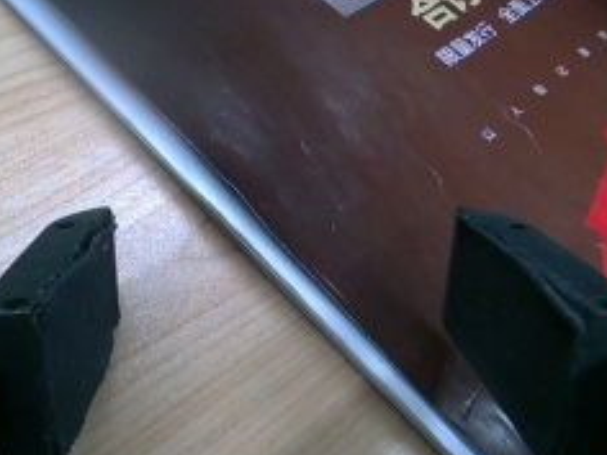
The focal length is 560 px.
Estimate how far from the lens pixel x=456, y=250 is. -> 9.5 cm, roughly.
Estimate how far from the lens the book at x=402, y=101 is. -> 14.1 cm, roughly.
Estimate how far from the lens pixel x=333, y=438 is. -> 10.3 cm, roughly.
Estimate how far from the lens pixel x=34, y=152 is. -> 11.4 cm, roughly.
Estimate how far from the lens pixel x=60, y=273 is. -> 6.8 cm, roughly.
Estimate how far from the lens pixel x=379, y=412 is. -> 10.8 cm, roughly.
